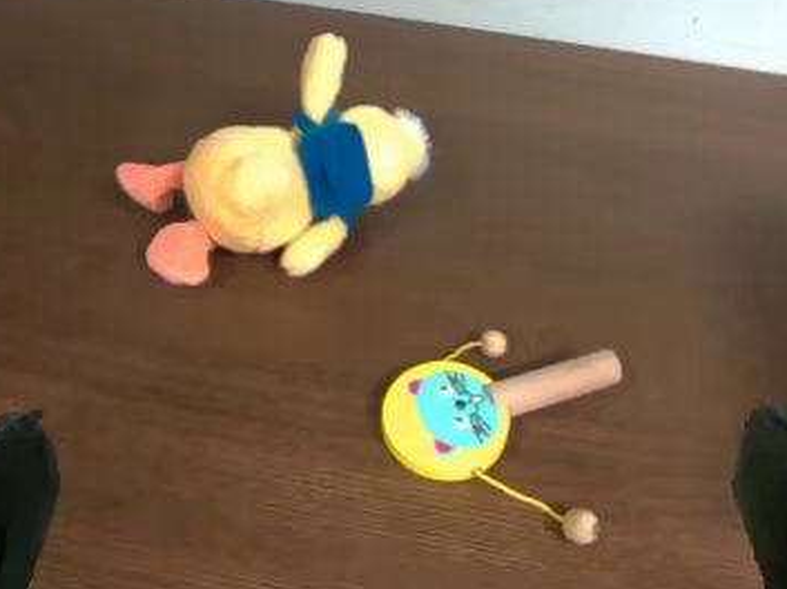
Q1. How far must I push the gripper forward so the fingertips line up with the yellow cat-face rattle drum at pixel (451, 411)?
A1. Approximately 14.5 centimeters.

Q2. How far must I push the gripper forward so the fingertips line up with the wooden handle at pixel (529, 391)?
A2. Approximately 15.7 centimeters.

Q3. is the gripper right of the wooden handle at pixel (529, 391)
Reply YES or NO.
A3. NO.

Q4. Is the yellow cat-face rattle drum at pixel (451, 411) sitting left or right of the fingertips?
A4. Hmm, right.

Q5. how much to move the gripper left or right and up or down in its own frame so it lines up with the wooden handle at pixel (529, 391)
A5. It's 5.2 centimeters right and 12.9 centimeters down in the gripper's frame.

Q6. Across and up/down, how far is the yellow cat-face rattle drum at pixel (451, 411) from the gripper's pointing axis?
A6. Move 2.0 centimeters right and 12.9 centimeters down.

